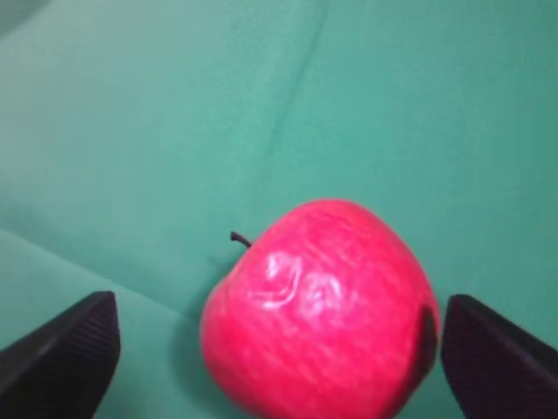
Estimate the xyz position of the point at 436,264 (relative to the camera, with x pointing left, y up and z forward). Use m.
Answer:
(-0.071, -0.028, 0.195)

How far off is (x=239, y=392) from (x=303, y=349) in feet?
0.09

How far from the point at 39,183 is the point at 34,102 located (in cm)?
3.8

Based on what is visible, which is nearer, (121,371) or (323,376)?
(323,376)

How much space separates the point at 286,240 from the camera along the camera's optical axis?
0.13 metres

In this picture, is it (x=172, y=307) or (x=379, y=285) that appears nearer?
(x=379, y=285)

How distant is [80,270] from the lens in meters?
0.19

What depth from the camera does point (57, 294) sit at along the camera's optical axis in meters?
0.19

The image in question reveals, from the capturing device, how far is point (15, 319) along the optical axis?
189mm

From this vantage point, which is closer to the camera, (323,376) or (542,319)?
(323,376)

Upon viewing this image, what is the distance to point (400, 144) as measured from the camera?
200mm

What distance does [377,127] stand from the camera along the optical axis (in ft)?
0.66

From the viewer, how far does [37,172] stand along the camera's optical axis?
19.6cm

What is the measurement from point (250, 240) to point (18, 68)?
134 mm

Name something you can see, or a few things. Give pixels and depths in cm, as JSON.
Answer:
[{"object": "apple", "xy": [318, 305], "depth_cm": 11.8}]

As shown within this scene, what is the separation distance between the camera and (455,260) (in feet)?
0.64

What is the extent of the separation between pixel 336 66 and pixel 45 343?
166 millimetres

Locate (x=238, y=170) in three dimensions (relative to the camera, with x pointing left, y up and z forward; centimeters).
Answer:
(1.8, 1.5, 19.8)
